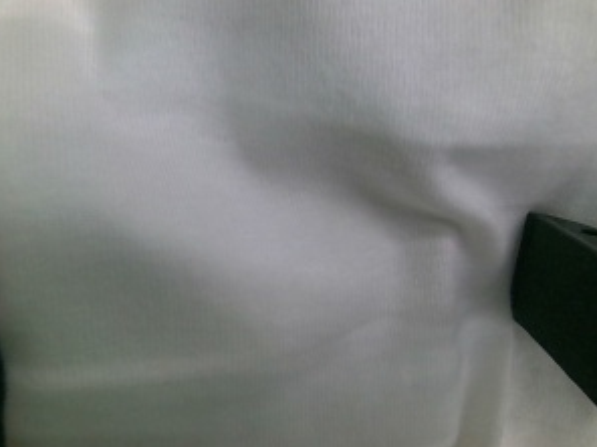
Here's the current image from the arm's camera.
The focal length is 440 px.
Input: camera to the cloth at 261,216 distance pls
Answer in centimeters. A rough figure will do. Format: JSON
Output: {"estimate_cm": 9}
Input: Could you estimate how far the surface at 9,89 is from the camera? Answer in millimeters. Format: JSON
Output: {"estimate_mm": 69}
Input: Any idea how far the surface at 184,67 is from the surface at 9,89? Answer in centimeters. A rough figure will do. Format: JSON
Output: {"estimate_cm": 3}
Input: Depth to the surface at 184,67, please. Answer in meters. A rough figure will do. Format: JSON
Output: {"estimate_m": 0.08}
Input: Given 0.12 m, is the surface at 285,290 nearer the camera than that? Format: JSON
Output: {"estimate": true}
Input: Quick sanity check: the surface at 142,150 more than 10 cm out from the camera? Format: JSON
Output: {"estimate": false}
